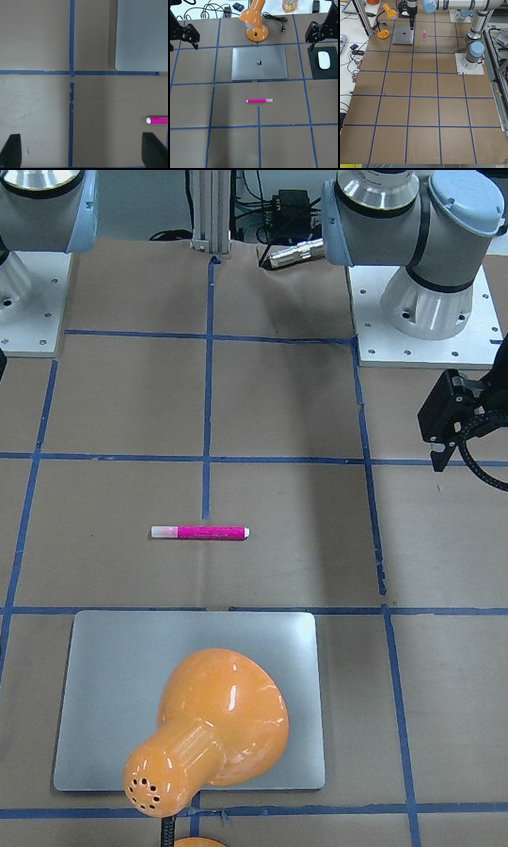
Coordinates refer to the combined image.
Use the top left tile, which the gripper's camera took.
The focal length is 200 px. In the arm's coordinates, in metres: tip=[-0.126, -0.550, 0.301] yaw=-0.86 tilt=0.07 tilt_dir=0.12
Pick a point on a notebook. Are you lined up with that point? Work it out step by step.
Notebook: at (157, 22)
Spot straight below the gripper: (66, 84)
Gap right in the picture ≈ 0.208 m
Gap up in the picture ≈ 0.136 m
Picture right, in the arm's axes = (cos(yaw), sin(yaw)) = (cos(-0.86), sin(-0.86)) = (0.652, -0.758)
Picture up, in the arm's axes = (-sin(yaw), cos(yaw)) = (0.758, 0.652)
Move = gap right · picture right + gap up · picture up = 0.208 · (0.652, -0.758) + 0.136 · (0.758, 0.652) = (0.239, -0.069) m
New position = tip + move = (-0.126, -0.550) + (0.239, -0.069) = (0.113, -0.619) m
Distance to move = √(0.239² + (-0.069)²) = 0.249 m
Lined up (within 0.02 m)? 0.249 ≥ 0.02, so no
